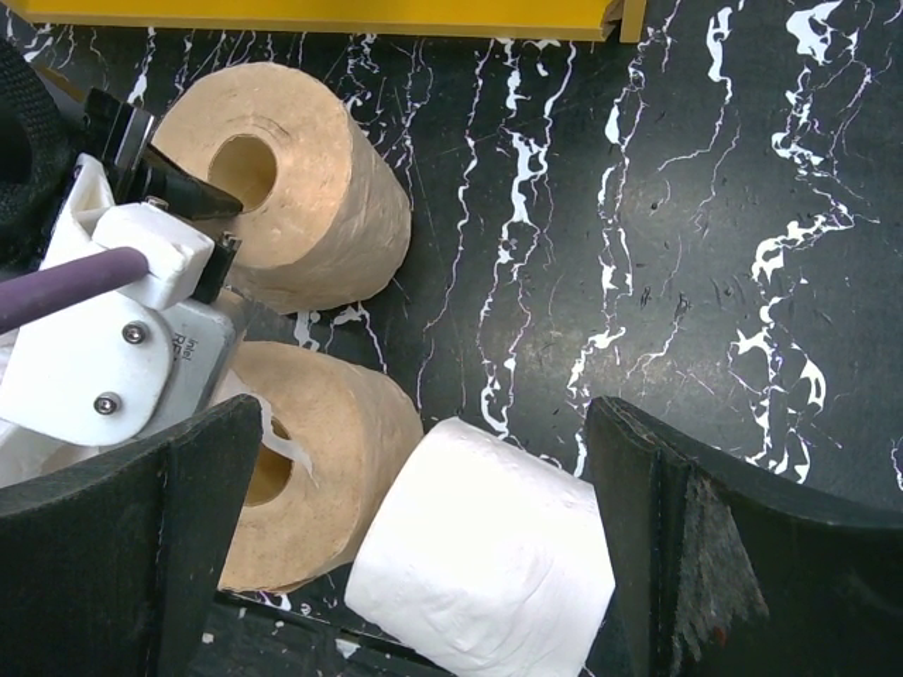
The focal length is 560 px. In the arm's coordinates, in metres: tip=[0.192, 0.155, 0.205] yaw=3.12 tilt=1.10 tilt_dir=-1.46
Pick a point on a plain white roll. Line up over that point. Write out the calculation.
Plain white roll: pixel (481, 567)
Where the gripper would land: (512, 433)
Error right in the image ~ -0.002 m
Error up in the image ~ -0.058 m
Image right, in the arm's axes = (cos(yaw), sin(yaw)) = (cos(3.12), sin(3.12)) = (-1.000, 0.022)
Image up, in the arm's axes = (-sin(yaw), cos(yaw)) = (-0.022, -1.000)
Move = error right * image right + error up * image up = -0.002 * (-1.000, 0.022) + (-0.058) * (-0.022, -1.000) = (0.003, 0.058) m
Goal = tip + move = (0.192, 0.155) + (0.003, 0.058) = (0.195, 0.213) m
Distance to move = sqrt(0.003**2 + 0.058**2) = 0.058 m
Lined up to begin with (within 0.02 m)? 0.058 >= 0.02, so no
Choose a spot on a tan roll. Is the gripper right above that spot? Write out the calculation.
Tan roll: pixel (346, 412)
Where the gripper would land: (512, 433)
Error right in the image ~ -0.059 m
Error up in the image ~ 0.006 m
Image right, in the arm's axes = (cos(yaw), sin(yaw)) = (cos(3.12), sin(3.12)) = (-1.000, 0.022)
Image up, in the arm's axes = (-sin(yaw), cos(yaw)) = (-0.022, -1.000)
Move = error right * image right + error up * image up = -0.059 * (-1.000, 0.022) + 0.006 * (-0.022, -1.000) = (0.059, -0.007) m
Goal = tip + move = (0.192, 0.155) + (0.059, -0.007) = (0.251, 0.148) m
Distance to move = sqrt(0.059**2 + (-0.007)**2) = 0.059 m
Lined up (within 0.02 m)? 0.059 >= 0.02, so no
